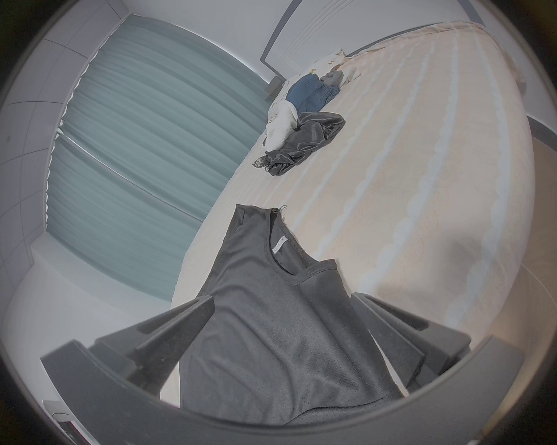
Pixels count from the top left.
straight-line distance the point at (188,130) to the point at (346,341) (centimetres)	180
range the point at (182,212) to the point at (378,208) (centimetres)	187
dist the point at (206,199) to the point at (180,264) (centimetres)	104
